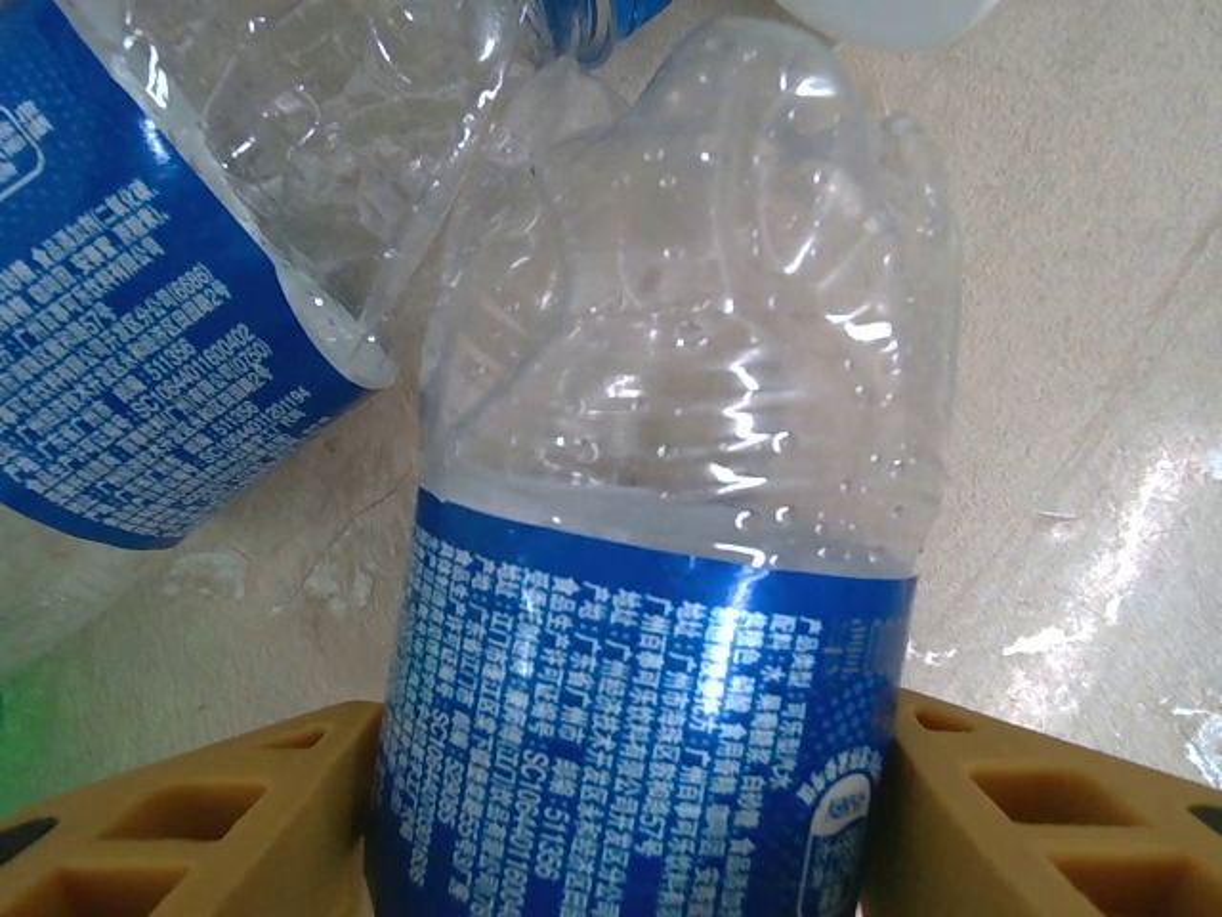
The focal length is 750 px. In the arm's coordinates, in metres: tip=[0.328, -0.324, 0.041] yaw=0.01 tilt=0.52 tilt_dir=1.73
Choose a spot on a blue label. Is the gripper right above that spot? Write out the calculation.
Blue label: at (640, 746)
Going straight down, the gripper lands at: (609, 725)
Error right in the image ~ 0.006 m
Error up in the image ~ 0.009 m (measured in the arm's xy plane; from this camera angle, the point appears below the landing spot)
Image right, in the arm's axes = (cos(yaw), sin(yaw)) = (cos(0.01), sin(0.01)) = (1.000, 0.010)
Image up, in the arm's axes = (-sin(yaw), cos(yaw)) = (-0.010, 1.000)
Move = error right * image right + error up * image up = 0.006 * (1.000, 0.010) + 0.009 * (-0.010, 1.000) = (0.006, 0.009) m
New position = tip + move = (0.328, -0.324) + (0.006, 0.009) = (0.334, -0.315) m
Length of the move = sqrt(0.006**2 + 0.009**2) = 0.011 m
Lined up (within 0.02 m)? 0.011 < 0.02, so yes
